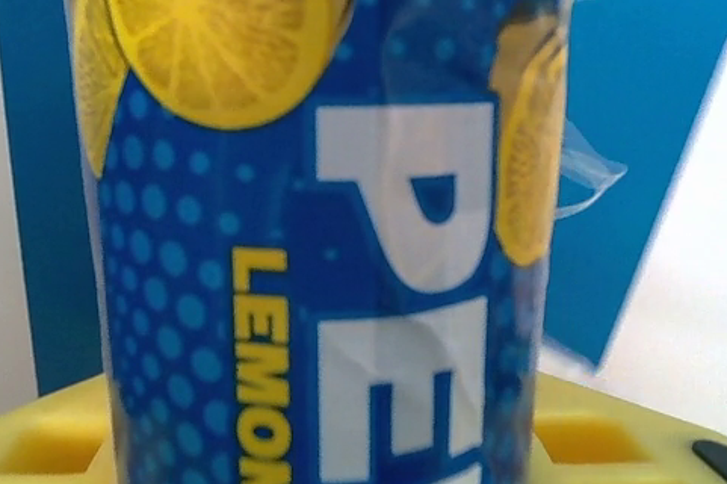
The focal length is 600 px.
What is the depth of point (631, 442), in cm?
6.6
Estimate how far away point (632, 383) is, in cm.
33.7
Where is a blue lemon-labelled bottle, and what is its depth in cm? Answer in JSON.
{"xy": [319, 76], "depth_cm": 4.5}
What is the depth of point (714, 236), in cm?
29.5
